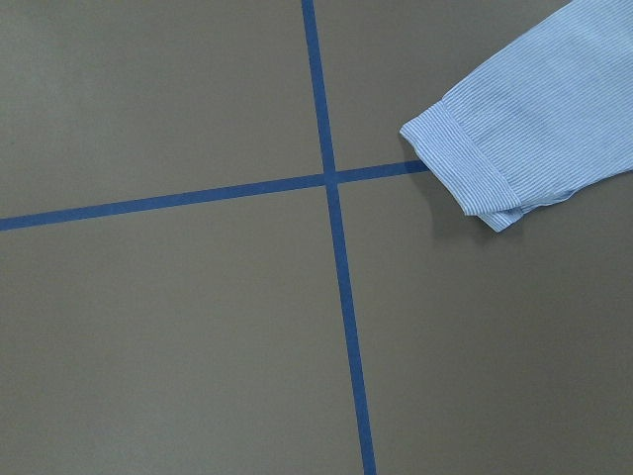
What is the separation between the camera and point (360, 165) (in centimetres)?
38.1

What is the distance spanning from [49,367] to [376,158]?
325 mm

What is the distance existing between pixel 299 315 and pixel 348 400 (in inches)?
3.15

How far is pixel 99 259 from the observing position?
387 millimetres

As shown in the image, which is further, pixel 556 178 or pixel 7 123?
pixel 7 123

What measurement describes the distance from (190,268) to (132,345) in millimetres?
81

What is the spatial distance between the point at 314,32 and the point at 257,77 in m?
0.061

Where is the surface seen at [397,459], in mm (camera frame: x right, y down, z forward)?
(65, 178, 373)

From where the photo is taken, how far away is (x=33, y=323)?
15.28 inches

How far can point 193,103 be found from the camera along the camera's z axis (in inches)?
15.27

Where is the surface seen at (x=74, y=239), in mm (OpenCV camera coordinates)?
(-205, 0, 389)

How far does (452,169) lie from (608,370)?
20.5 cm

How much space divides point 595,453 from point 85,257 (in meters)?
0.448

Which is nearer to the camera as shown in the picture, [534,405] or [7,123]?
[534,405]

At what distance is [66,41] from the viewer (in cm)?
39.3

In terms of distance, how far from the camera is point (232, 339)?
38.1 centimetres

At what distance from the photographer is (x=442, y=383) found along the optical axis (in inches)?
14.69

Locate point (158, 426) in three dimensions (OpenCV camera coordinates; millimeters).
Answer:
(-131, 154, 381)

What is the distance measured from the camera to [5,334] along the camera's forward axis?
1.275ft

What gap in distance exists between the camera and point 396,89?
381 mm

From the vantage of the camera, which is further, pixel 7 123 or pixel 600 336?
pixel 7 123
